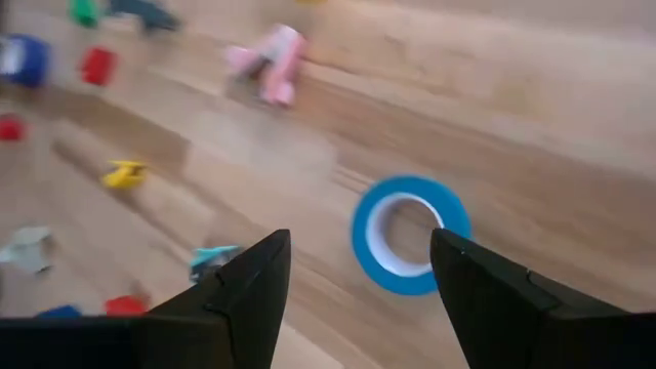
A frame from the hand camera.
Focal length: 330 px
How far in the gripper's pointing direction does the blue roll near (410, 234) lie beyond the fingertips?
7.5 centimetres.
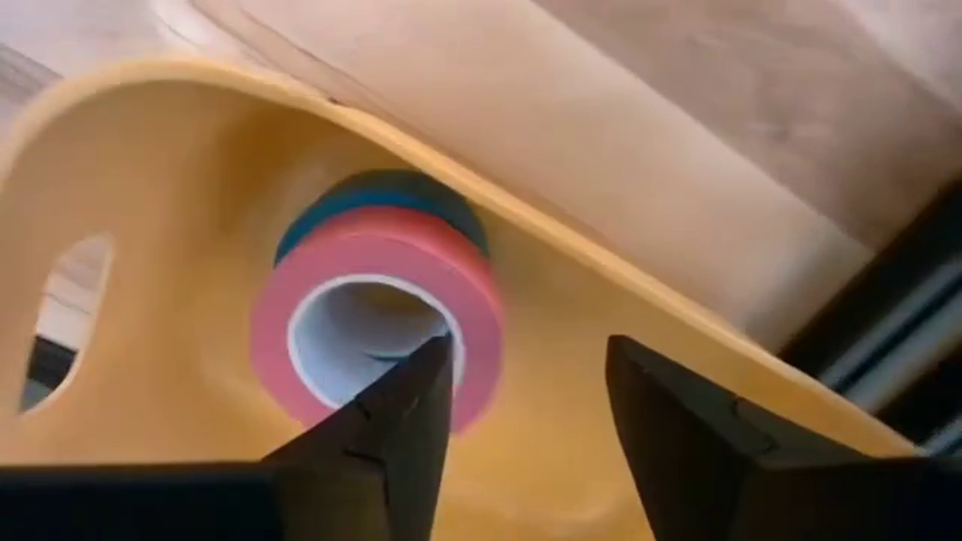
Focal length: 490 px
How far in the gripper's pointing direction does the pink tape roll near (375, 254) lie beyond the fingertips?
0.8 centimetres.
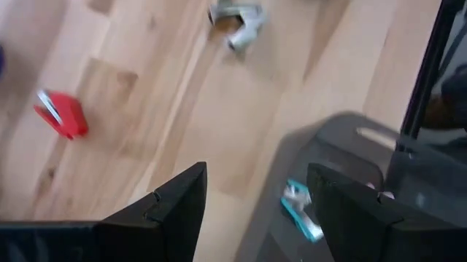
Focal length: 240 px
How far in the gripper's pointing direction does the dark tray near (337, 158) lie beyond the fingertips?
13.7 centimetres.
